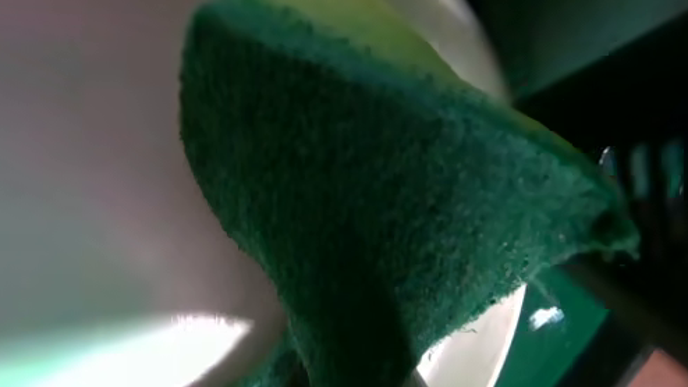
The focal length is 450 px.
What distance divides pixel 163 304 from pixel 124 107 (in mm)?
42

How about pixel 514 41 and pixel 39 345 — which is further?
pixel 514 41

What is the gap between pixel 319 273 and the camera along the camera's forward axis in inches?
3.25

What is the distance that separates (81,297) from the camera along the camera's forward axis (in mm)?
88

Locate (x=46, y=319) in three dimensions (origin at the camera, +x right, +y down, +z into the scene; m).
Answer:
(-0.057, 0.024, 0.087)

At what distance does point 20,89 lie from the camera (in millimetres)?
73

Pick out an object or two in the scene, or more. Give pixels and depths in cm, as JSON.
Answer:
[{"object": "green sponge", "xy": [378, 203], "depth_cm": 8.2}]

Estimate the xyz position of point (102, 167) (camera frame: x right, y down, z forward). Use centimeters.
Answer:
(-4.4, -0.5, 8.2)

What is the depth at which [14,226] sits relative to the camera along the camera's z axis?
7.9 cm

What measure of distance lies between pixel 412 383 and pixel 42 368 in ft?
0.239

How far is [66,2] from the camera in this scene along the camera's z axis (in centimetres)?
7.2

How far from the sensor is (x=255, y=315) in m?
0.108

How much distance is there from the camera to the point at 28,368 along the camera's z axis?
8.8cm

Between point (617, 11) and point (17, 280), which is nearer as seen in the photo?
point (17, 280)

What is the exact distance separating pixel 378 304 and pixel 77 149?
59 mm

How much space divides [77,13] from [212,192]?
0.127 ft

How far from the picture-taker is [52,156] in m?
0.078

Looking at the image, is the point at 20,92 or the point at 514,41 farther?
the point at 514,41
